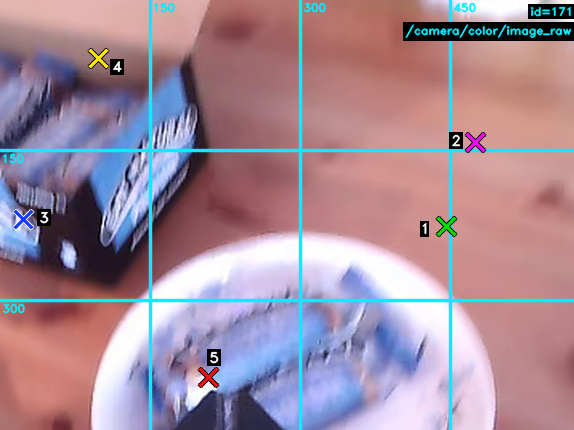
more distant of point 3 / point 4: Point 4.
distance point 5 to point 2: 0.27 m.
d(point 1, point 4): 0.27 m.
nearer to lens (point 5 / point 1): Point 5.
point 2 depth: 0.52 m.
